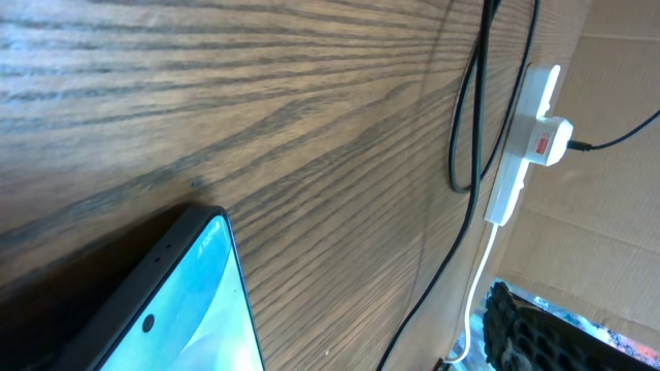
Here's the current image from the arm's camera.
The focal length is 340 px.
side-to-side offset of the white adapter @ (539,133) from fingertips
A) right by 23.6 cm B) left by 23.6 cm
A
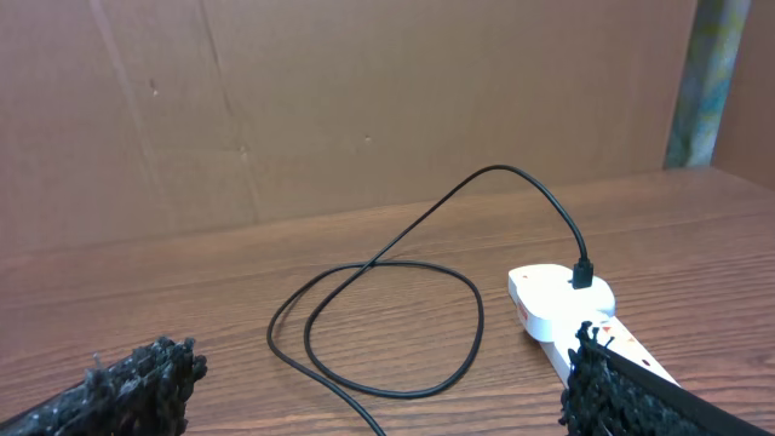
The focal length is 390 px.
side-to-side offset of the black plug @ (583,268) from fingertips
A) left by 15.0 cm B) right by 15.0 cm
B
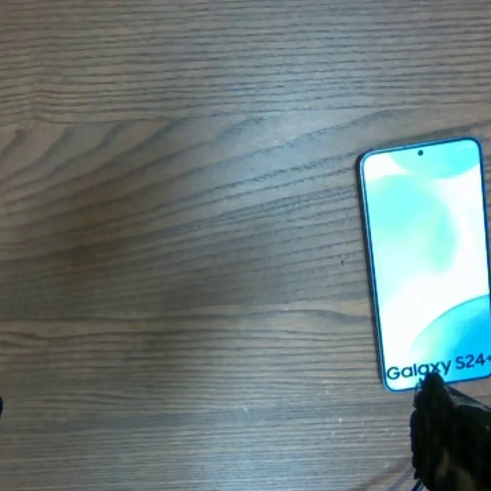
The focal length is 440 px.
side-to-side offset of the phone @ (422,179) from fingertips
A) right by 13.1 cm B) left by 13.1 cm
A
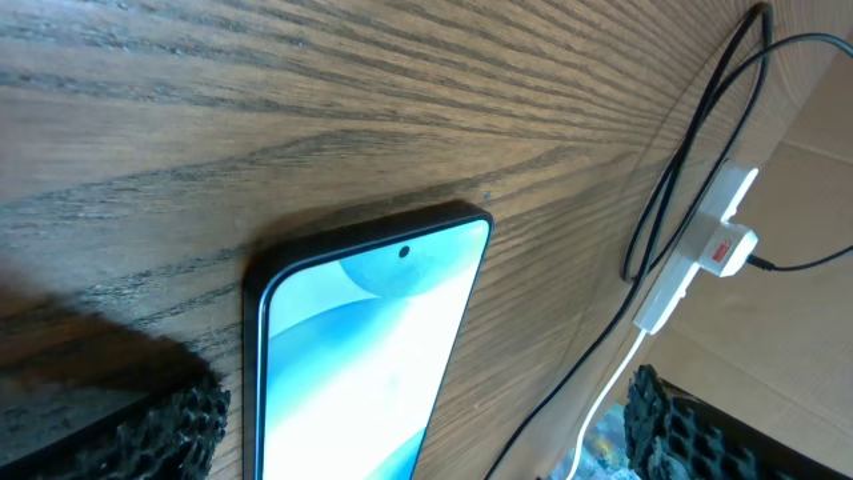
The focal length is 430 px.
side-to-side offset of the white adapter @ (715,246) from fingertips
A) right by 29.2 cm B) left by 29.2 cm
A
